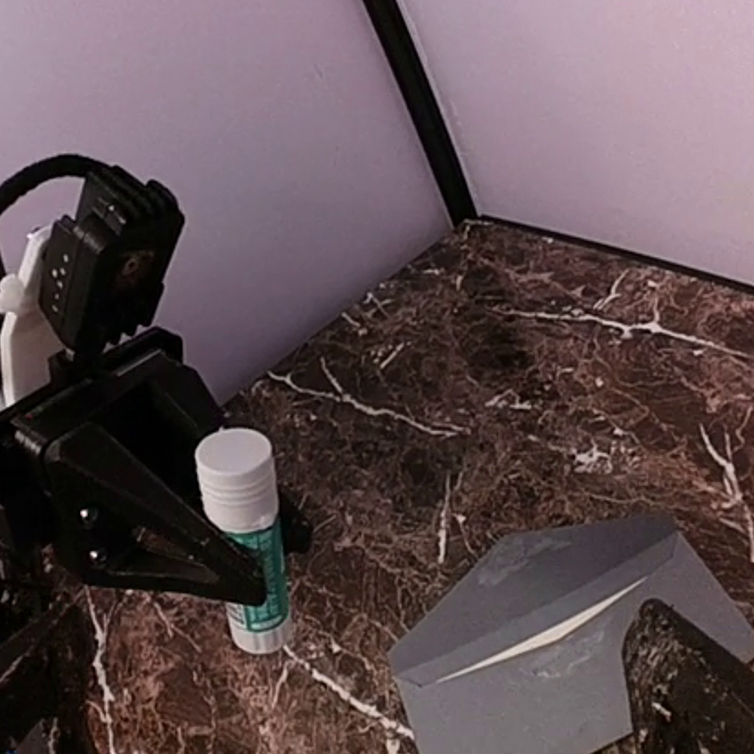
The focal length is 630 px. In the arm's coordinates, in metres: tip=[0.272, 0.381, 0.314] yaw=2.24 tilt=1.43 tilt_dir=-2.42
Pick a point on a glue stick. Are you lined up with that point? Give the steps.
Glue stick: at (236, 464)
Where the gripper would land, going straight down: below the image
Offset right in the image ≈ -0.046 m
Offset up in the image ≈ 0.076 m
Image right, in the arm's axes = (cos(yaw), sin(yaw)) = (cos(2.24), sin(2.24)) = (-0.620, 0.784)
Image up, in the arm's axes = (-sin(yaw), cos(yaw)) = (-0.784, -0.620)
Move = offset right × image right + offset up × image up = -0.046 × (-0.620, 0.784) + 0.076 × (-0.784, -0.620) = (-0.031, -0.083) m
Target = tip + move = (0.272, 0.381) + (-0.031, -0.083) = (0.241, 0.298) m
Distance to move = √((-0.031)² + (-0.083)²) = 0.089 m
Lined up (within 0.02 m)? 0.089 ≥ 0.02, so no
